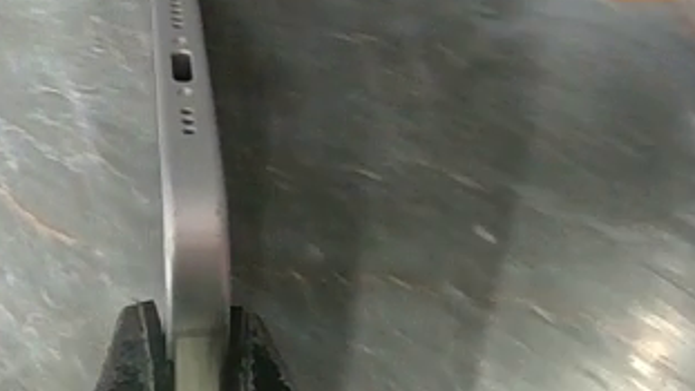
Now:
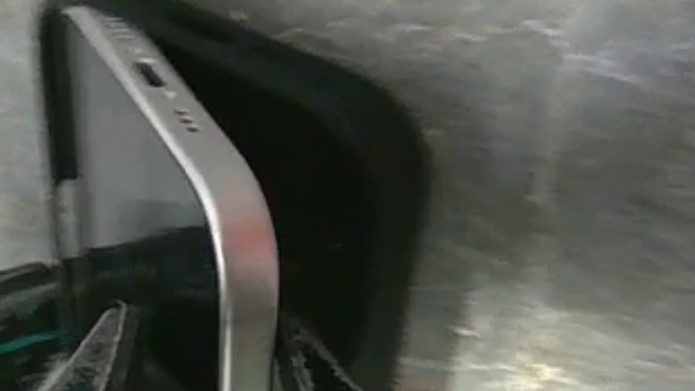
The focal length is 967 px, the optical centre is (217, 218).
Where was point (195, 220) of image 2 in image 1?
moved
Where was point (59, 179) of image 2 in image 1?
out of view
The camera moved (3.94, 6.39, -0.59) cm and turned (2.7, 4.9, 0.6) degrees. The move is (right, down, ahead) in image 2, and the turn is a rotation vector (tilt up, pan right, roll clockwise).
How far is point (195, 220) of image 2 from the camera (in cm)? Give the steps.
Same point in image 1: it moved, so can't triangulate
Estimated depth ≈ 12.6 cm
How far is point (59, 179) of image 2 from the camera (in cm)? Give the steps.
Same point in image 1: out of view, so can't triangulate
Estimated depth ≈ 18.4 cm
